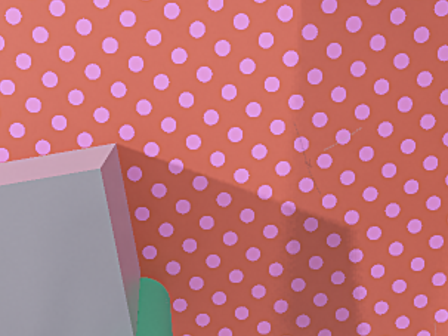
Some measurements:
range to the surface at (367, 42)	17 centimeters.
nearest pick (the surface at (303, 323), the block at (32, 259))	The block at (32, 259).
camera-to-surface at (446, 30) distance	18 centimeters.
range to the surface at (157, 18)	16 centimeters.
